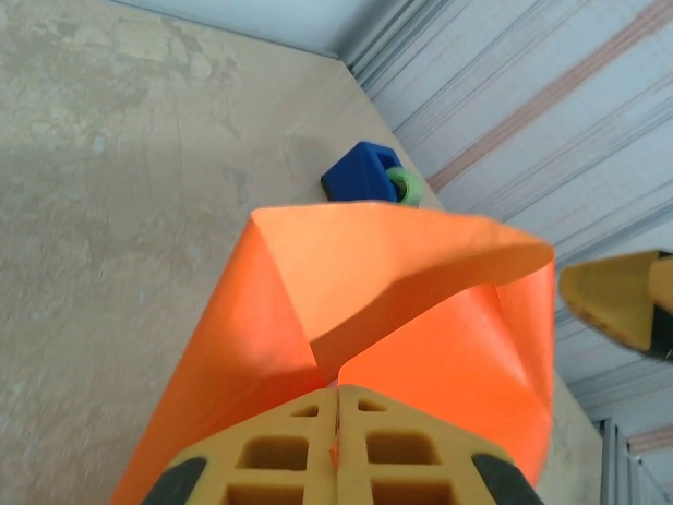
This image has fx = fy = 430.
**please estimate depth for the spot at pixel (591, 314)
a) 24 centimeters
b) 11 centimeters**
a

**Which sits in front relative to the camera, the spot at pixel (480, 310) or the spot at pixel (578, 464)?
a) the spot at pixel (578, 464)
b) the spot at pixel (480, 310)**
b

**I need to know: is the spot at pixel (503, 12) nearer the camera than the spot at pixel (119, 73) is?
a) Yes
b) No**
b

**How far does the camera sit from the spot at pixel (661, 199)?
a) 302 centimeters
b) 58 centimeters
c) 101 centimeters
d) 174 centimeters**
b

